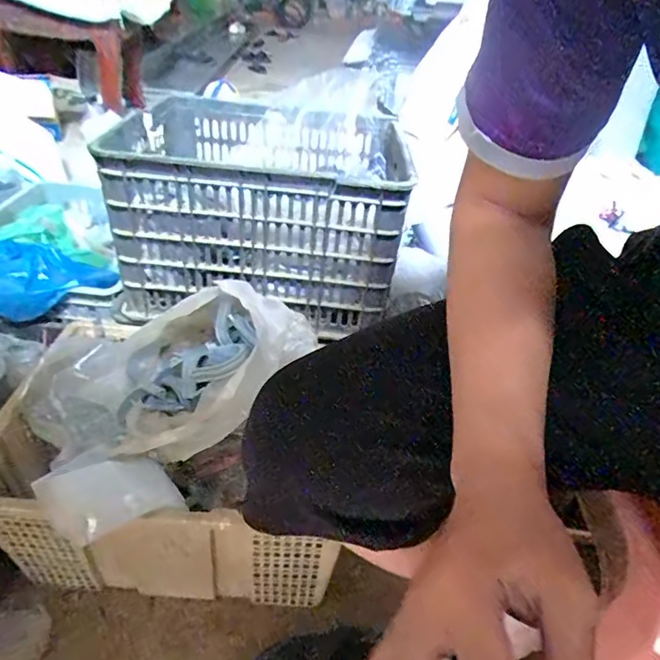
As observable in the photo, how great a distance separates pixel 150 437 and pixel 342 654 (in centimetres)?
37.6

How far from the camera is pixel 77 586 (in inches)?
28.27

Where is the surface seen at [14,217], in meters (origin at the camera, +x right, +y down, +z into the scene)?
(-0.652, -0.233, 1.027)

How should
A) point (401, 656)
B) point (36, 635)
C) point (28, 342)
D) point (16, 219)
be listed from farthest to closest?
1. point (16, 219)
2. point (28, 342)
3. point (36, 635)
4. point (401, 656)

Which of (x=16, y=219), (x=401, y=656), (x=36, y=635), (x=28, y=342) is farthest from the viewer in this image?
(x=16, y=219)

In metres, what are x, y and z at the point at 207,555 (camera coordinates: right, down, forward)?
(-0.160, 0.296, 0.651)

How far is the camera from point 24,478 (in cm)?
67.3

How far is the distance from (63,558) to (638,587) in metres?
0.669

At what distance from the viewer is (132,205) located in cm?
70.3

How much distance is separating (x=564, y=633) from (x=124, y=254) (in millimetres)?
716

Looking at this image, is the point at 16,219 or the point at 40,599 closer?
the point at 40,599

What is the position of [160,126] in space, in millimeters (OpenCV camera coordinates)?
(-300, -361, 880)

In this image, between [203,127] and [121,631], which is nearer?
[121,631]

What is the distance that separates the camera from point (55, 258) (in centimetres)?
89.7

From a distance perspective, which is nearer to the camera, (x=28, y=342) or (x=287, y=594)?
(x=287, y=594)

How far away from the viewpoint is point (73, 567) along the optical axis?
68.4cm

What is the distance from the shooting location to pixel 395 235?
70.6 centimetres

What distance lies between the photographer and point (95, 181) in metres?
2.511

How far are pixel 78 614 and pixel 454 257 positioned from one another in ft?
2.331

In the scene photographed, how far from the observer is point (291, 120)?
82.3cm

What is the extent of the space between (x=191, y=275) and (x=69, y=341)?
216 mm

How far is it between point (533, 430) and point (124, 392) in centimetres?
58.9

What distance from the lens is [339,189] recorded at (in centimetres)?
67.1
